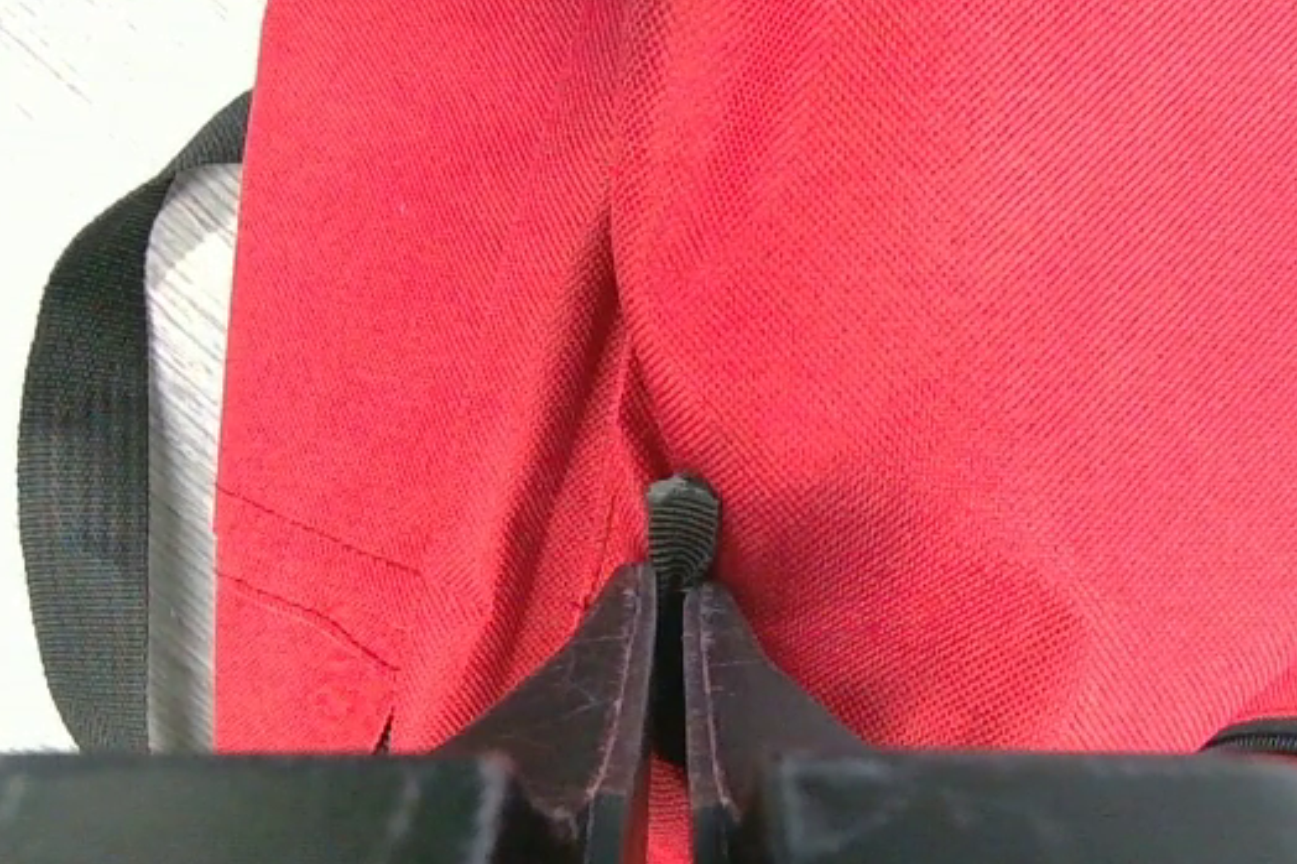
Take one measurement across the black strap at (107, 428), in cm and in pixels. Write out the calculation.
Actual size ≈ 12.2 cm
Opposite edges: (62, 715), (146, 184)
Apparent size = √((146 - 62)² + (715 - 184)²) = 538 px
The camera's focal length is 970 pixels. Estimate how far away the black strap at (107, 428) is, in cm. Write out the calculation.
Depth = focal length × actual size / apparent size = 970 × 12.2 / 538 = 22.0 cm
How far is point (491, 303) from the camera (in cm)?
16.4
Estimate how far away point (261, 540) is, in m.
0.20
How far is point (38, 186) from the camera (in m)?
0.23
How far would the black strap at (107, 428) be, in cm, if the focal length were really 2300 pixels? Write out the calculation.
Depth = focal length × actual size / apparent size = 2300 × 12.2 / 538 = 52.2 cm
